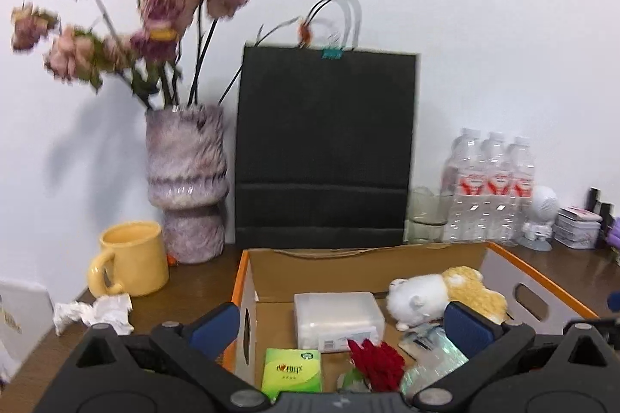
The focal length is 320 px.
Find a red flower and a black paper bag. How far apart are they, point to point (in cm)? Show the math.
Red flower: at (379, 360), depth: about 23.1 cm
Black paper bag: at (326, 144), depth: about 43.9 cm
Gap across the image: about 22.3 cm
Depth gap = 43.9 - 23.1 = 20.8 cm
Straight-line distance = sqrt(gap across the image^2 + depth gap^2) = sqrt(22.3^2 + 20.8^2) = 30.5 cm
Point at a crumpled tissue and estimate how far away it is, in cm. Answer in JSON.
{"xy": [92, 314], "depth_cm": 28.2}
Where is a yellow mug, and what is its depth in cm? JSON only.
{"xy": [128, 258], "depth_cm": 34.4}
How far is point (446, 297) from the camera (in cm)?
34.0
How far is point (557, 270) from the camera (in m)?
0.51
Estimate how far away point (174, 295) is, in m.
0.38
